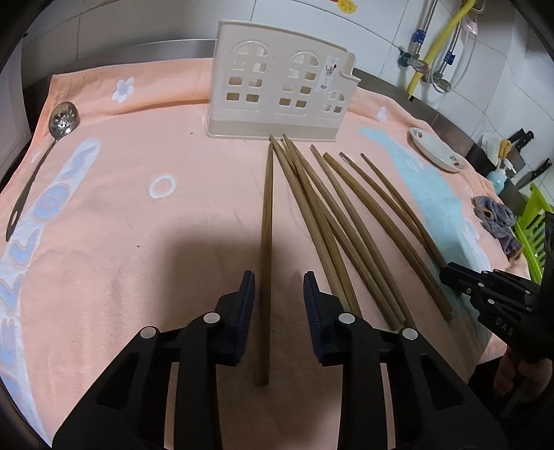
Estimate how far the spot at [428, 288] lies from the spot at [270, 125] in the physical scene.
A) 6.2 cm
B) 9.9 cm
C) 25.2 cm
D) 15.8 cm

C)

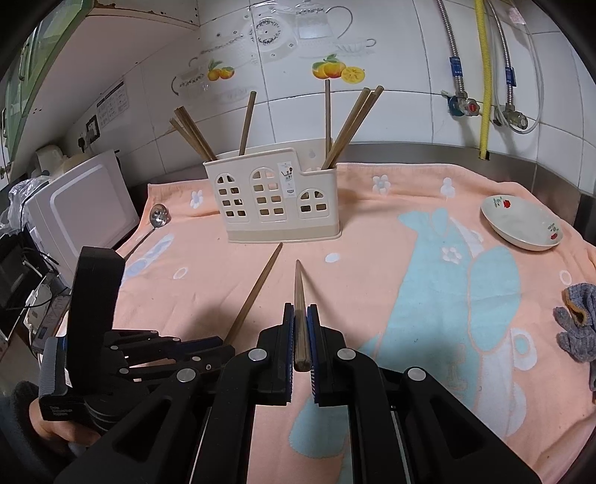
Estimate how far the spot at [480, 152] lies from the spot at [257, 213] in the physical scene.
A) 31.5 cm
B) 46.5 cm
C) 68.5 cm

B)

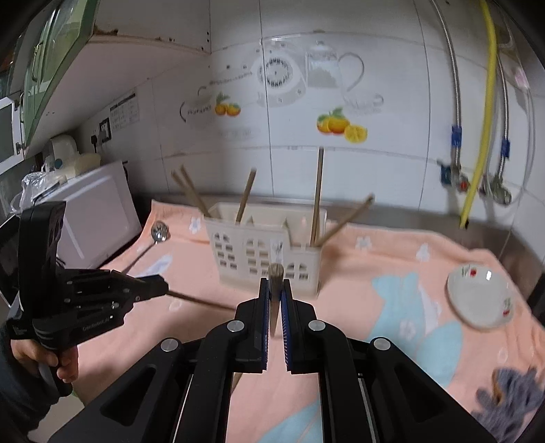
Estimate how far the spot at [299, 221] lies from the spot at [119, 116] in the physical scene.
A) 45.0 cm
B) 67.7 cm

B)

